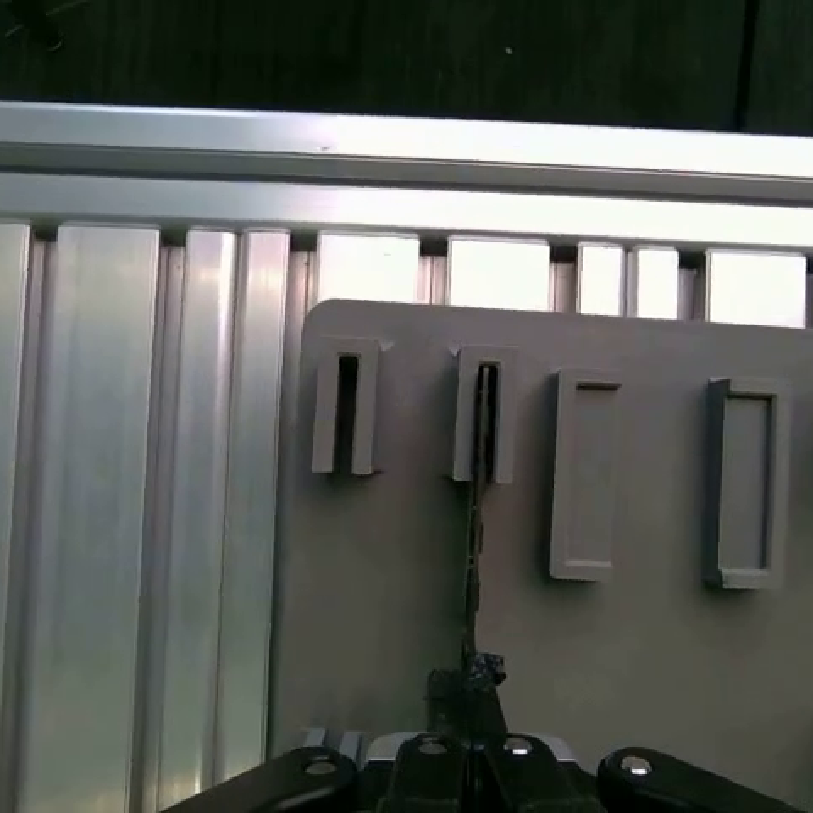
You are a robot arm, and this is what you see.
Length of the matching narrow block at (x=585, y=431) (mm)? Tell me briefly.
Probably 57 mm.

